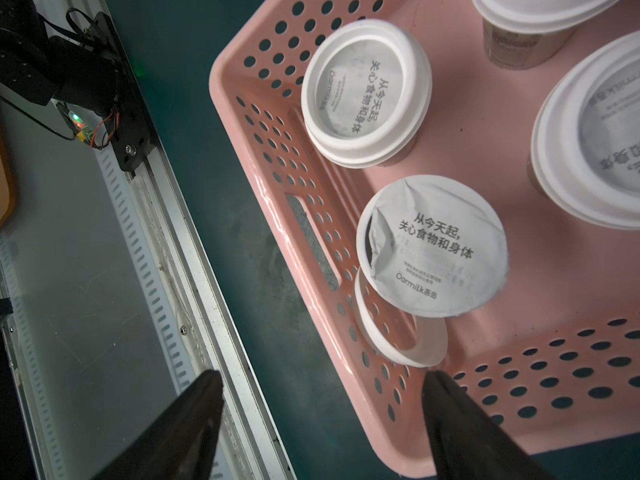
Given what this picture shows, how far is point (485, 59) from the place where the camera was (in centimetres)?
19.0

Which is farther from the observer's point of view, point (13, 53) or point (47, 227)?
point (47, 227)

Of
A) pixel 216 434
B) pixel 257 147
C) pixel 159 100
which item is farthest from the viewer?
pixel 159 100

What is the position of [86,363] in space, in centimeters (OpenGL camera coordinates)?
(-34.4, -16.8, -39.5)

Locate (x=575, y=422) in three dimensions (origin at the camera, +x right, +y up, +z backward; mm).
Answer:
(111, -74, -120)

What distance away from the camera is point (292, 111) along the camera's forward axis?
23.3 cm

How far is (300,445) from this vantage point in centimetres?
25.6

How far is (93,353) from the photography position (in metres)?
0.387

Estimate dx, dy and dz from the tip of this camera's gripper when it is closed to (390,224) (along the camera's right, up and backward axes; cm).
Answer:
(3.7, 5.7, -4.5)

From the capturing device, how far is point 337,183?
235 millimetres

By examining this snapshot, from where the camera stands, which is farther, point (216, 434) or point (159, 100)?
point (159, 100)

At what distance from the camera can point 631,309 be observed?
0.531 ft

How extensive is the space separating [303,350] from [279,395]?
52 mm

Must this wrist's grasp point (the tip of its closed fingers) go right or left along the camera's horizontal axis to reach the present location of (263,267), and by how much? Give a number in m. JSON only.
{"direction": "left", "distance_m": 0.056}

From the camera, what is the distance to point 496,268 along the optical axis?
12.6 centimetres

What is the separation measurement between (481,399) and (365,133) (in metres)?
0.158

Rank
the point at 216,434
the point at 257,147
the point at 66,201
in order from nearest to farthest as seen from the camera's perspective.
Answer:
the point at 216,434 < the point at 257,147 < the point at 66,201

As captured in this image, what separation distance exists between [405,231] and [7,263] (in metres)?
0.737

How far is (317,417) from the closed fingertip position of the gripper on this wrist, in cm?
18.3

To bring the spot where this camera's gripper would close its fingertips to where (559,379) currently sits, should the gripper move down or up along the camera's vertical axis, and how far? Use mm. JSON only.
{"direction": "down", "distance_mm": 21}

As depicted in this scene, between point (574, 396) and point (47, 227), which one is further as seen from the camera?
point (47, 227)

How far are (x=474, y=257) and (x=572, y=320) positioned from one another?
0.345ft

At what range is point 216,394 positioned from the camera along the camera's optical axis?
0.090 metres

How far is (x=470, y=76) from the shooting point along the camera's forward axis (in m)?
0.194

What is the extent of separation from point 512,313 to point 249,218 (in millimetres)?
233

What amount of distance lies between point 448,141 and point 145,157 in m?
0.349

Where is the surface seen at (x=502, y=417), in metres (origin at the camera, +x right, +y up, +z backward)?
(0.095, -0.086, -0.143)
